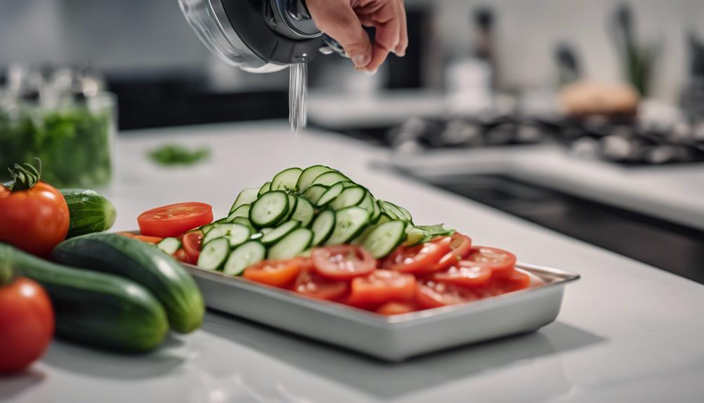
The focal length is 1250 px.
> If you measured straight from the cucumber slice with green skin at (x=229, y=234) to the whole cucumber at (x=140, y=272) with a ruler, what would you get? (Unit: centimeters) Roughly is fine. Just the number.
12
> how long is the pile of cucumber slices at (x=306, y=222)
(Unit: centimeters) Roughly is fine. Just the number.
22
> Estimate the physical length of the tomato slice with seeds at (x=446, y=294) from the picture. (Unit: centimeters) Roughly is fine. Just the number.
6
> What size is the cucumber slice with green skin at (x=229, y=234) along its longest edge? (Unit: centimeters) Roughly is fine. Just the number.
4
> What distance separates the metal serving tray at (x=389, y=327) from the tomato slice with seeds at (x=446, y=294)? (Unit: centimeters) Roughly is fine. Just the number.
8
